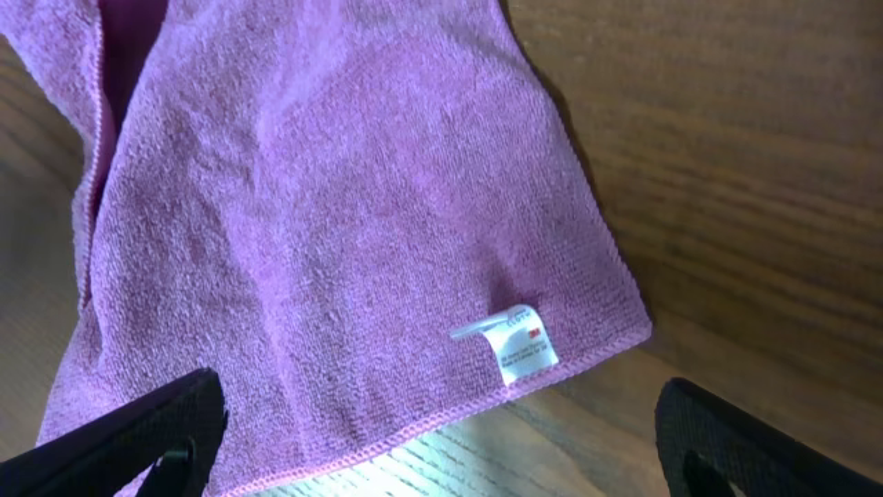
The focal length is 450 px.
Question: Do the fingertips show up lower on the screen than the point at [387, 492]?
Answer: No.

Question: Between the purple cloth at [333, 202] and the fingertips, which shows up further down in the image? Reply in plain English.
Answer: In the image, the fingertips appear further down.

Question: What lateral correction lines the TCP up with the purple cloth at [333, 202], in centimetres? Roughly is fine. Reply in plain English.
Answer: The side offset from the fingertips to the purple cloth at [333, 202] works out to 4 centimetres left.

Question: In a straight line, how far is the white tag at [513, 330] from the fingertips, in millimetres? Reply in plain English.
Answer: From the end effector fingertips to the white tag at [513, 330] it is 62 millimetres.

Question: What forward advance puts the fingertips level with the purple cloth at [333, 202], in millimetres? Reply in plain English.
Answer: Depth-wise, along the approach, the purple cloth at [333, 202] lies in front of the fingers by 101 millimetres.

